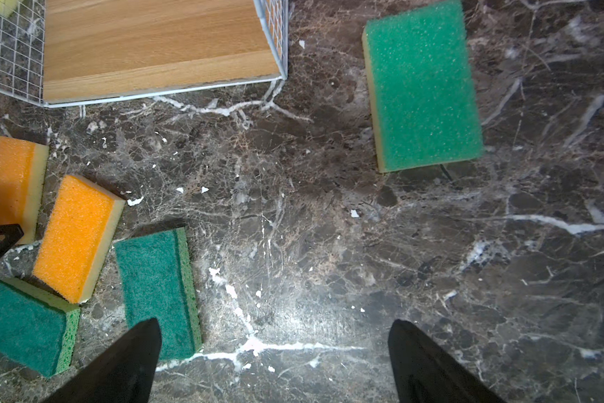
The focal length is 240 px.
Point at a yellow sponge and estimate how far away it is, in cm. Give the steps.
Location: (87, 208)
Opposite edges: (58, 292), (96, 184)
Apparent size = √((96 - 58)² + (292 - 184)²) = 114 px
Real size ≈ 12.0 cm
Distance = focal length · real size / apparent size = 240 · 12.0 / 114 = 25.3 cm
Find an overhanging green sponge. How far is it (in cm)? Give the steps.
Location: (153, 260)
Opposite edges: (124, 302), (194, 291)
Apparent size = √((194 - 124)² + (302 - 291)²) = 71 px
Real size ≈ 7.3 cm
Distance = focal length · real size / apparent size = 240 · 7.3 / 71 = 24.7 cm
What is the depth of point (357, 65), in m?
0.219
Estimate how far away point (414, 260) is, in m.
0.204
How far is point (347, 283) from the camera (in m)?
0.216
